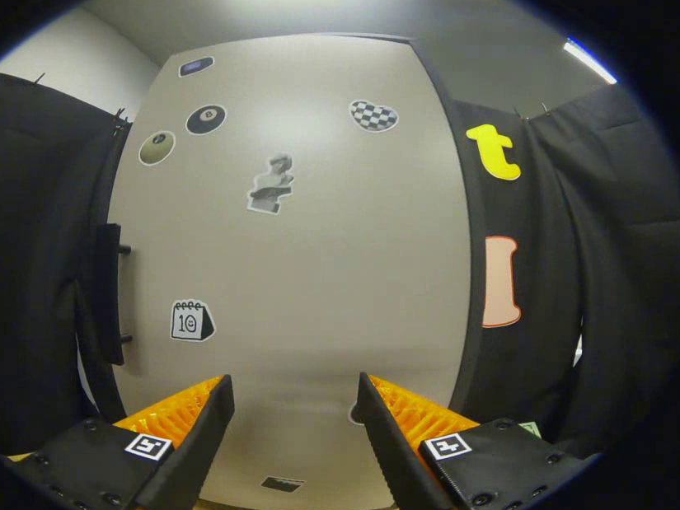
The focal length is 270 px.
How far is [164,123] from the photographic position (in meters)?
0.196

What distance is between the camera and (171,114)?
197 millimetres

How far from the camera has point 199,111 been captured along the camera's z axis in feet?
0.652

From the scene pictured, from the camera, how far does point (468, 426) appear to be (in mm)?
81

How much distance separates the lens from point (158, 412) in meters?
0.076

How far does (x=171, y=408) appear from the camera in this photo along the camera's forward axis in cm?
8.3
